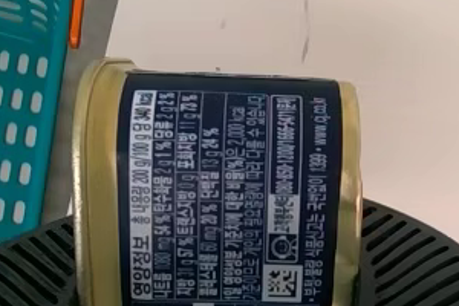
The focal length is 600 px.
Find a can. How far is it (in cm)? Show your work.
Position in the image: (236, 305)
Endpoints: (81, 295), (352, 287)
Size in pixels = √((352 - 81)² + (295 - 287)²) = 271 px
True size ≈ 4.7 cm
Depth = focal length × true size / size in pixels = 600 × 4.7 / 271 = 10.4 cm
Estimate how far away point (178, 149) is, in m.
0.100
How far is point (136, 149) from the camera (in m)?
0.099
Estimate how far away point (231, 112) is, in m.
0.100
